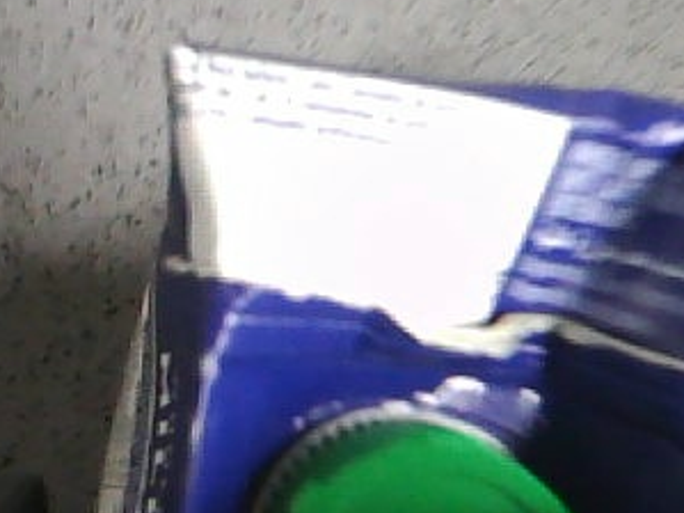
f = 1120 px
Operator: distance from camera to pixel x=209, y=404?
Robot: ~4.3 inches
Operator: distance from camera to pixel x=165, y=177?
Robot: ~12.7 inches
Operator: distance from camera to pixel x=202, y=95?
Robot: ~4.3 inches
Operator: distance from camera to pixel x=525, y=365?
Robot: ~4.8 inches
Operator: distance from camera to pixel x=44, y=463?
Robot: ~11.6 inches
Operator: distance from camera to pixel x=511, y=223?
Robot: ~4.7 inches
